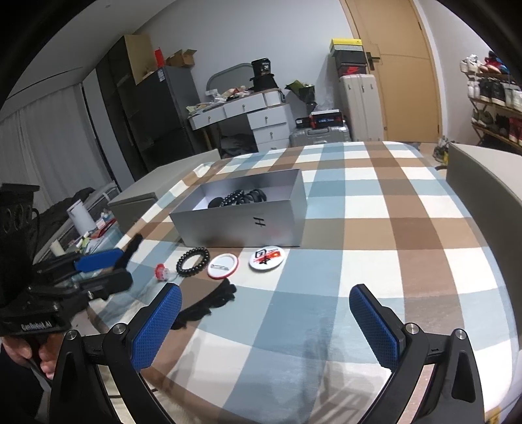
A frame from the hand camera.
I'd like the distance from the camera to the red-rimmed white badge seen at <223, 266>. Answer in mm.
Roughly 242 millimetres from the viewpoint.
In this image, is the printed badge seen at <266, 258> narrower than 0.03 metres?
no
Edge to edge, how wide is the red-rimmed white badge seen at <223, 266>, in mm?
That'd be about 42 millimetres.
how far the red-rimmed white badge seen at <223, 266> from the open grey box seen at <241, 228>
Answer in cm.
~5.2 centimetres
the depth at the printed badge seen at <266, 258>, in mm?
Close to 229 millimetres.
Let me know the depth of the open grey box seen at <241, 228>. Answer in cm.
The open grey box seen at <241, 228> sits about 24.7 centimetres away.
